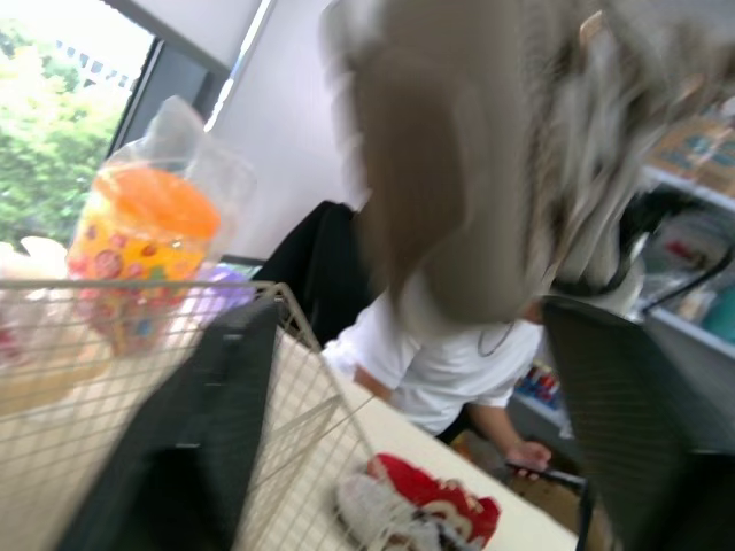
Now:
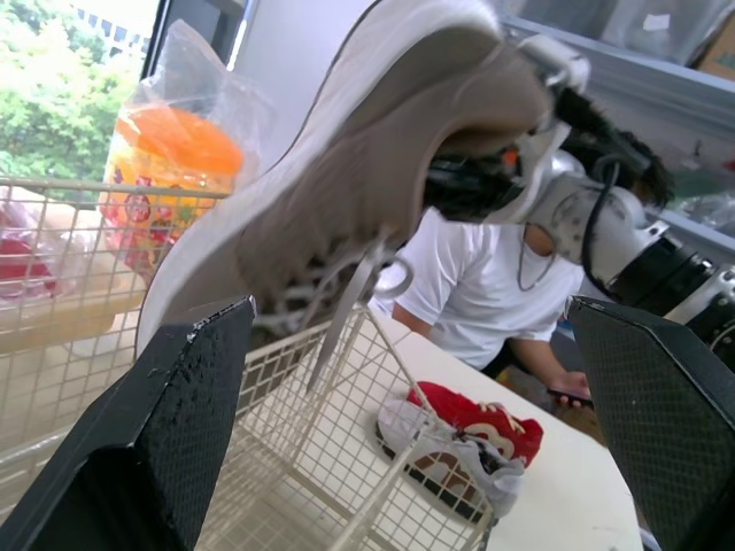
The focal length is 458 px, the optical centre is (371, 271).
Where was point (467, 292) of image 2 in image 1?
[430, 356]
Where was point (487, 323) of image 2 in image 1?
[447, 388]
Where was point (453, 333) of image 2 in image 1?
[413, 397]
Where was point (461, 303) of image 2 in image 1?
[423, 368]
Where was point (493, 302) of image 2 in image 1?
[454, 367]
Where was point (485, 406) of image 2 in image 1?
[444, 483]
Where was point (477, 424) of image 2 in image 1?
[435, 501]
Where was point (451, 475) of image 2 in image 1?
out of view
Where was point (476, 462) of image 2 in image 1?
[435, 545]
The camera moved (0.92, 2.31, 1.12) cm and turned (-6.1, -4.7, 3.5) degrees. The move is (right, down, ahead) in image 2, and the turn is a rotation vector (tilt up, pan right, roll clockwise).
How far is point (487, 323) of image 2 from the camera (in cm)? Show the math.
Match in image 1: (447, 388)
Lens distortion: small
Corrected for the turn = (447, 388) rotated by (6.1, 4.7, -3.5) degrees = (490, 333)
Disparity in y = 333 - 323 = 10 px
Pixels from centre = 333 - 271 = 62 px
Depth = (focal length * move down - pixels from centre * move ahead) / disparity = (458 * 2.31 - 62 * 1.12) / 10 = (1057.98 - 69.44) / 10 = 988.54 / 10 = 98.9 cm
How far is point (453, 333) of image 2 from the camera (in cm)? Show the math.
Match in image 1: (413, 397)
Lens distortion: small
Corrected for the turn = (413, 397) rotated by (6.1, 4.7, -3.5) degrees = (456, 343)
Disparity in y = 343 - 333 = 10 px
Pixels from centre = 343 - 271 = 72 px
Depth = (focal length * move down - pixels from centre * move ahead) / disparity = (458 * 2.31 - 72 * 1.12) / 10 = (1057.98 - 80.64) / 10 = 977.34 / 10 = 97.7 cm
